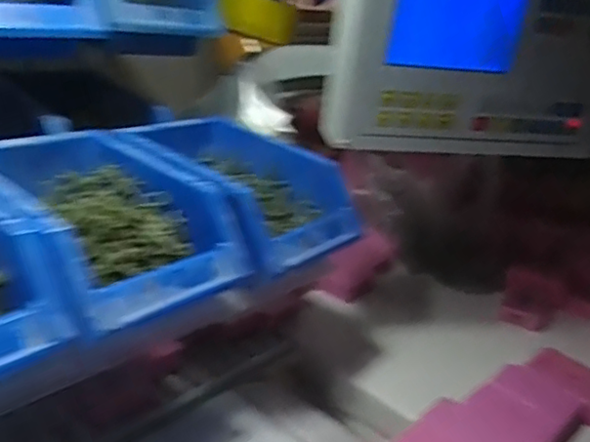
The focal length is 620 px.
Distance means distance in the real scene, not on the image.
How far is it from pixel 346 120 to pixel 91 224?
0.218 m

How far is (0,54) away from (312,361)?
426 mm

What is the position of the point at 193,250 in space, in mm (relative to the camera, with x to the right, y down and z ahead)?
(-70, 20, 437)

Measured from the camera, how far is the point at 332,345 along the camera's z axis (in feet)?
1.936

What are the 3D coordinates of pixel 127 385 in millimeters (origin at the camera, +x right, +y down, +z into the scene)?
(-131, 130, 502)

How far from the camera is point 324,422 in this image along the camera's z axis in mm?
506

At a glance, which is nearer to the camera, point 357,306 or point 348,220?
point 348,220

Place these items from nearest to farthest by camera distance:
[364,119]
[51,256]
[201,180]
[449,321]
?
[51,256] < [201,180] < [364,119] < [449,321]

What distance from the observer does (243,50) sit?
2.368 feet

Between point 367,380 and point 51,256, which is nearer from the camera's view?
point 51,256

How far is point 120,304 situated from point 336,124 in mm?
241

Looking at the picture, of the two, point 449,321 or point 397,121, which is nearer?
point 397,121

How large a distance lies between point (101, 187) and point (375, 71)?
22.6cm

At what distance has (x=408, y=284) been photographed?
0.716 metres

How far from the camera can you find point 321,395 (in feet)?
1.758

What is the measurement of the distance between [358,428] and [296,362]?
8.7 cm

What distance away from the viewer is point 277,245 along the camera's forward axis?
468 mm

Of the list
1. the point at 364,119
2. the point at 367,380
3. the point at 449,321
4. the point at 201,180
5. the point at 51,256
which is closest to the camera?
the point at 51,256

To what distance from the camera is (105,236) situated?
40.0 centimetres

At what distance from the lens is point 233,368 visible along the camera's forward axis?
555 mm

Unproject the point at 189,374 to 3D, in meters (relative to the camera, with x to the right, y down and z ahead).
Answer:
(-0.089, 0.130, 0.537)

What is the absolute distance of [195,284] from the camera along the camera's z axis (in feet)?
1.313

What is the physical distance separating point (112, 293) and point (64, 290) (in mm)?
26
